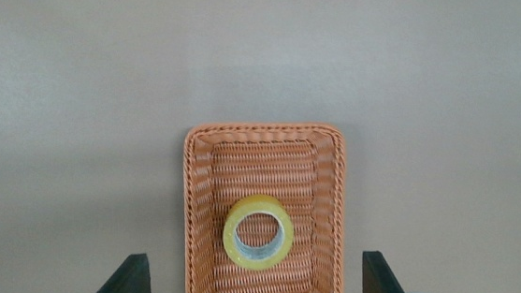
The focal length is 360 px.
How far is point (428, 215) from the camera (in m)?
0.639
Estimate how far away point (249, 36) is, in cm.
59.2
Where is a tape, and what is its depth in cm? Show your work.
Location: (257, 258)
Opposite edges: (258, 195), (258, 270)
Size in pixels = 270 - 195 = 75 px
Physical size ~ 11.9 cm
Distance from the camera = focal length * physical size / size in pixels = 360 * 11.9 / 75 = 57.1 cm
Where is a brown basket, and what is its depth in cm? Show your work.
Location: (289, 162)
Opposite edges: (185, 232), (342, 232)
Size in pixels = 342 - 185 = 157 px
Physical size ~ 24.3 cm
Distance from the camera = focal length * physical size / size in pixels = 360 * 24.3 / 157 = 55.7 cm
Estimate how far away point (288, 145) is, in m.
0.604
